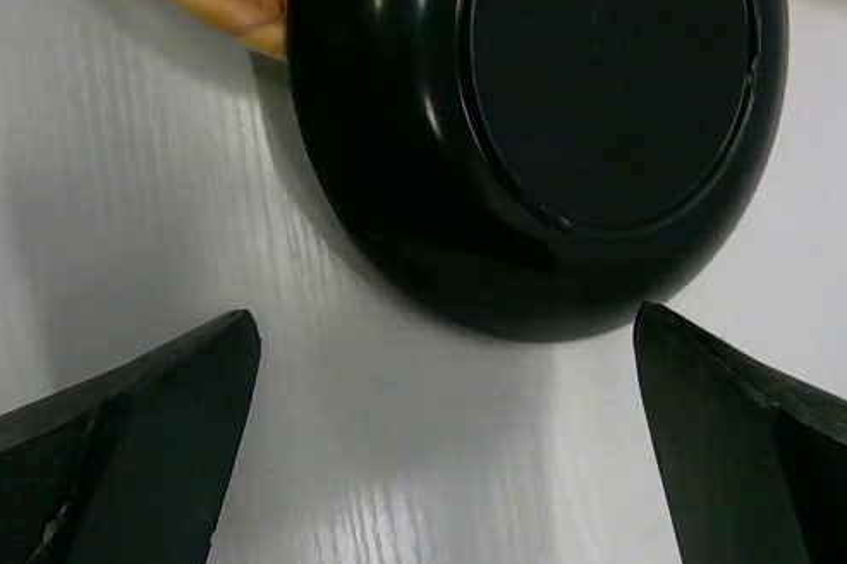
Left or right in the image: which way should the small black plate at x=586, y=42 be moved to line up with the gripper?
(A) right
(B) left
(B)

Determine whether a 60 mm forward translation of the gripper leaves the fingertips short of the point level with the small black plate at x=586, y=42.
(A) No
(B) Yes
(A)

